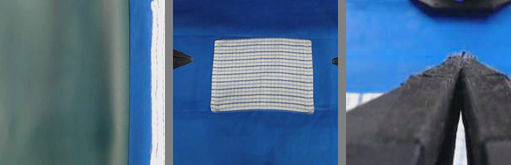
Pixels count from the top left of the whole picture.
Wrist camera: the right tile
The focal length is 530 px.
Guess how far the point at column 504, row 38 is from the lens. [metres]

~0.683 m

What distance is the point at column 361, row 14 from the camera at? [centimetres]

~74.0 cm

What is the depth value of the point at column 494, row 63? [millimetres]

~636 mm

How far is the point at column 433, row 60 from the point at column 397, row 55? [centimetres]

~4.6 cm

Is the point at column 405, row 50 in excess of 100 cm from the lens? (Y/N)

N

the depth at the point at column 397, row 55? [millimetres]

~655 mm

